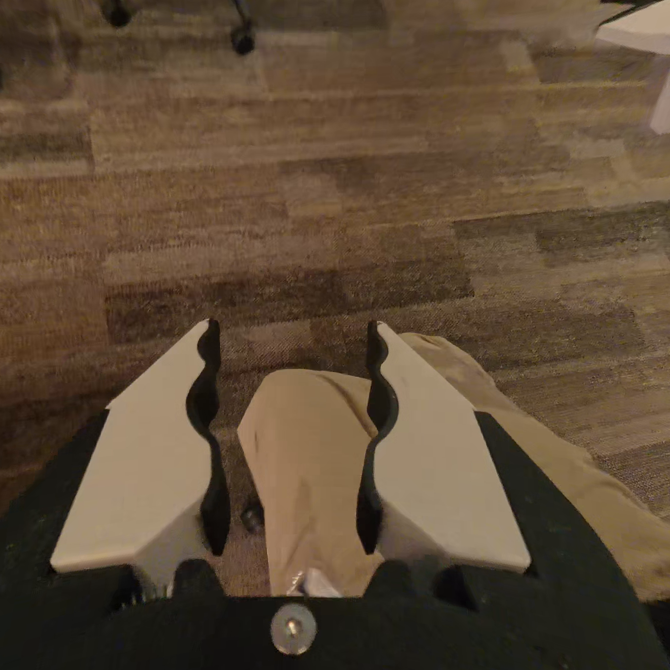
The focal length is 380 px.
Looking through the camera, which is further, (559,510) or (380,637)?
(559,510)

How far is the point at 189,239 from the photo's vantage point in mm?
1038

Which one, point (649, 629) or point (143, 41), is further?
point (143, 41)

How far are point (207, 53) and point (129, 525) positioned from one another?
1.54 m

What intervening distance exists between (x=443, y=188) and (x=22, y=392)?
4.237 feet

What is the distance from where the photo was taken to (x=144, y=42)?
1.22m

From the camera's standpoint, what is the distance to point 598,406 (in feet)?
3.75

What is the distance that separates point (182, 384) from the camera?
3.79 inches

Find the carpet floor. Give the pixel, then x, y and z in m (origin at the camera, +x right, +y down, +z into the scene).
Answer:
[238,205], at (-0.282, -0.359, 1.106)

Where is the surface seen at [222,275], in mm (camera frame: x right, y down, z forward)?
(-309, -153, 1026)

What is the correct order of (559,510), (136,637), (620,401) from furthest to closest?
(620,401)
(559,510)
(136,637)

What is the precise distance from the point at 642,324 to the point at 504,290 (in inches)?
17.59

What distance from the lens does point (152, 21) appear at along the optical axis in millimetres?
1247

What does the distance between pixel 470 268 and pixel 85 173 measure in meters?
1.12

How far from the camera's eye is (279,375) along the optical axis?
405 millimetres

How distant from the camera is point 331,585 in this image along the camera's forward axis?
0.25 meters

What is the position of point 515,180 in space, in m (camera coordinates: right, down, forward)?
(0.570, -0.486, 1.356)

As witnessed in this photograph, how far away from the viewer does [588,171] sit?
1.44 meters
